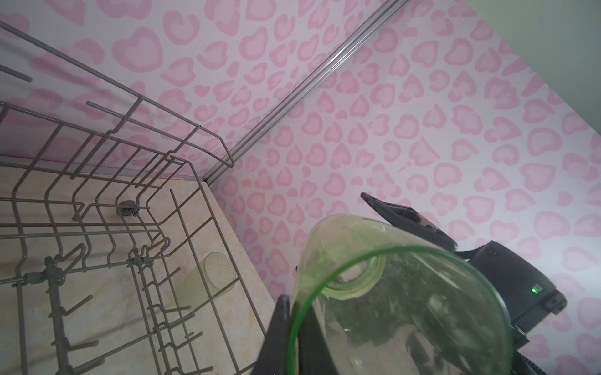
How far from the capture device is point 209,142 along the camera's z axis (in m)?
0.635

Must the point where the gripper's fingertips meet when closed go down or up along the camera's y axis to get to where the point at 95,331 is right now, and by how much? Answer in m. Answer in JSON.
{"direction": "down", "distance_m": 0.133}

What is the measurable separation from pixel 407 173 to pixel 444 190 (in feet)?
0.357

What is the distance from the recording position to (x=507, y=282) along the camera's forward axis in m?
0.199

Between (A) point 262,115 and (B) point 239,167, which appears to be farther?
(B) point 239,167

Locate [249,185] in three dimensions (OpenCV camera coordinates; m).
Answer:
(-0.157, -0.007, 0.759)

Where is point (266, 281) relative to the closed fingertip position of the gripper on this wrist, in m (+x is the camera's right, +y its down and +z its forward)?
(-0.088, 0.256, 0.638)

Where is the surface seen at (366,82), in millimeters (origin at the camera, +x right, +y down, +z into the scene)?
(231, -310, 657)

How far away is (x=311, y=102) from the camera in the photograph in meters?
0.701

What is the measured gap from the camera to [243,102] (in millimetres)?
585

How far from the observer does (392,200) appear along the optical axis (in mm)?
636

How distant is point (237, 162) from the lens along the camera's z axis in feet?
2.533

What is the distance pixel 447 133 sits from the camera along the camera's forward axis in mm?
599

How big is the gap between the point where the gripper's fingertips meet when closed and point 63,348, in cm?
31.0

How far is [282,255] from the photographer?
28.37 inches

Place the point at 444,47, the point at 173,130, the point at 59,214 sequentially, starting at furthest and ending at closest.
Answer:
the point at 444,47 → the point at 173,130 → the point at 59,214

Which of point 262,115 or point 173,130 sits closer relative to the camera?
point 173,130

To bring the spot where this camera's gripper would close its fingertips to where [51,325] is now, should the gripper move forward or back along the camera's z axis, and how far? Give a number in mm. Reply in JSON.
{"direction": "forward", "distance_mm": 163}

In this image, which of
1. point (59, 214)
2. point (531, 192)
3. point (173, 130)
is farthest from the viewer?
point (531, 192)

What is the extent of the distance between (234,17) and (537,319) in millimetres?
573

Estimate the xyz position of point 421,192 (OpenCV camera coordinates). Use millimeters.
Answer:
(380, 12, 615)

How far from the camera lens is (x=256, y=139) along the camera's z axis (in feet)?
2.395

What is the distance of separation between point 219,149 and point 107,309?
18.94 inches

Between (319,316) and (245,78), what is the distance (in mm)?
533

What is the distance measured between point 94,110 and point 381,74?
0.710m

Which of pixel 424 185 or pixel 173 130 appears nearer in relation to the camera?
pixel 173 130

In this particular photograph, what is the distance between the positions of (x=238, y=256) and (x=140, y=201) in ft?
0.981
